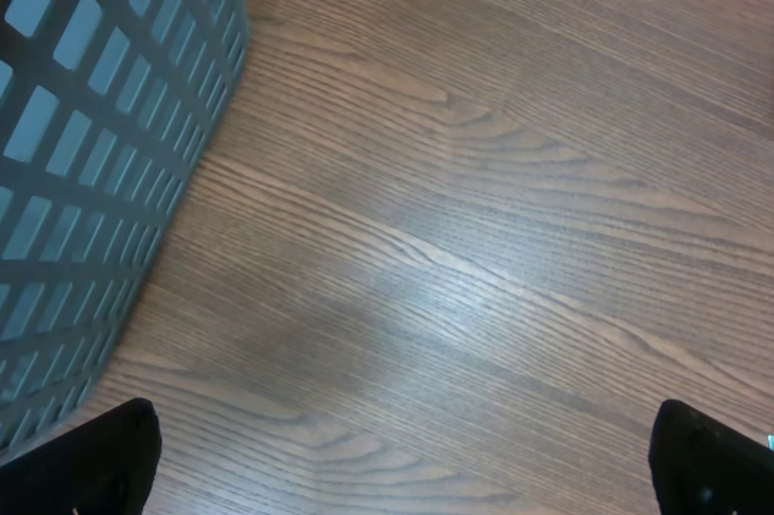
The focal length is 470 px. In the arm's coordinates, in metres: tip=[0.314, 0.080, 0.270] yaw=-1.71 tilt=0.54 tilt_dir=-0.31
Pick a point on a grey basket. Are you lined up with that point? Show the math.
Grey basket: at (85, 85)
Where the gripper would land: (360, 330)
Error right in the picture ≈ -0.111 m
Error up in the picture ≈ 0.106 m
Picture right, in the arm's axes = (cos(yaw), sin(yaw)) = (cos(-1.71), sin(-1.71)) = (-0.139, -0.990)
Picture up, in the arm's axes = (-sin(yaw), cos(yaw)) = (0.990, -0.139)
Move = error right · picture right + error up · picture up = -0.111 · (-0.139, -0.990) + 0.106 · (0.990, -0.139) = (0.120, 0.095) m
Goal = tip + move = (0.314, 0.080) + (0.120, 0.095) = (0.434, 0.175) m
Distance to move = √(0.120² + 0.095²) = 0.153 m
Lined up (within 0.02 m)? 0.153 ≥ 0.02, so no
